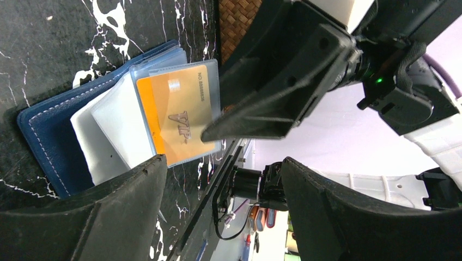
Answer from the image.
the orange credit card at (176, 111) offset from gripper (L/R) (centimeters; use signs: + is right)	-4
remaining stroke from the gripper tips to the orange credit card at (176, 111) (centimeters)	5
sideways alignment to the navy card holder at (46, 128) (centimeters; use signs: + is right)	-8
